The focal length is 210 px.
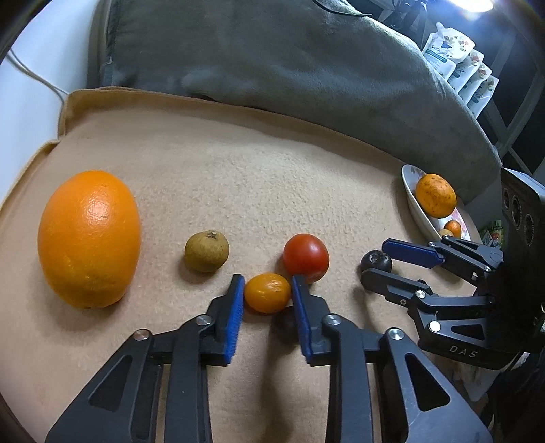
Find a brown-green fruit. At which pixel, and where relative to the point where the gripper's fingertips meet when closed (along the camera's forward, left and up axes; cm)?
(207, 251), offset (-2.1, 3.3, 2.1)

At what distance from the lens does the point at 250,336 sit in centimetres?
10.7

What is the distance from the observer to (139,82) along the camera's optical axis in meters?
0.171

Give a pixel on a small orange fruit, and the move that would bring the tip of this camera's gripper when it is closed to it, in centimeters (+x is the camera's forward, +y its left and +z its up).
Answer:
[266, 292], offset (-2.2, 0.1, 0.0)

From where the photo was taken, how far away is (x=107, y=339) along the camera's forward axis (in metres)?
0.076

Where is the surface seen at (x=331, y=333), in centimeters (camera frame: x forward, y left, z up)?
(7.1, -2.4, -4.1)

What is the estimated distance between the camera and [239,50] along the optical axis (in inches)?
6.29

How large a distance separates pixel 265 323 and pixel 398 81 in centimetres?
29.4

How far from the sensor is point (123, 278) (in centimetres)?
8.0

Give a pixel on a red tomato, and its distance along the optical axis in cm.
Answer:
(306, 258), 12.3 cm

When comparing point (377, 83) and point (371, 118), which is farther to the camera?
point (371, 118)

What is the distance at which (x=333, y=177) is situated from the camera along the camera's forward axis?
21.6 cm

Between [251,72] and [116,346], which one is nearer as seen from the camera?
[116,346]

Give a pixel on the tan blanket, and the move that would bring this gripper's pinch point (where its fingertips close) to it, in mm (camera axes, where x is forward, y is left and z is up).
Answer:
[238,177], offset (41, 25, 76)

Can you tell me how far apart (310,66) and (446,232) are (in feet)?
0.885

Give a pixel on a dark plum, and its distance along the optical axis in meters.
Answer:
[376,260], 0.146 meters

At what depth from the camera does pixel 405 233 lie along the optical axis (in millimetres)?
209

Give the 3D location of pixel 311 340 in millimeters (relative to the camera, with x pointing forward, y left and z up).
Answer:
(69, -16, -43)

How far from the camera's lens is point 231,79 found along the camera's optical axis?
186 millimetres

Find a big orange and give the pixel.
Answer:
[89, 238]

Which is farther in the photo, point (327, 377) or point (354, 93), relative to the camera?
point (354, 93)

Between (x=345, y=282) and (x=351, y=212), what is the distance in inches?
2.98

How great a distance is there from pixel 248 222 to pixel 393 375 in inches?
5.09
